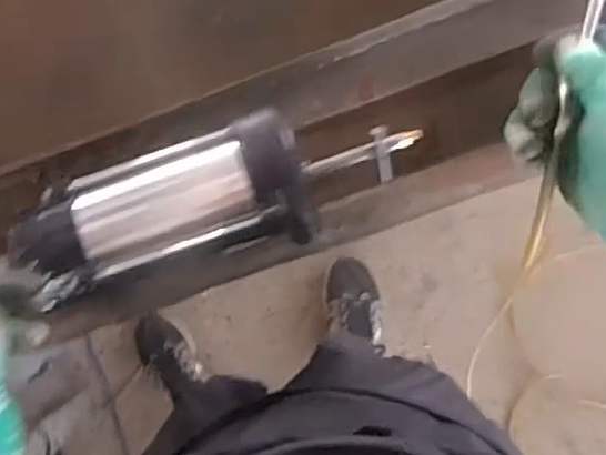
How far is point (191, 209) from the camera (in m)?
0.464
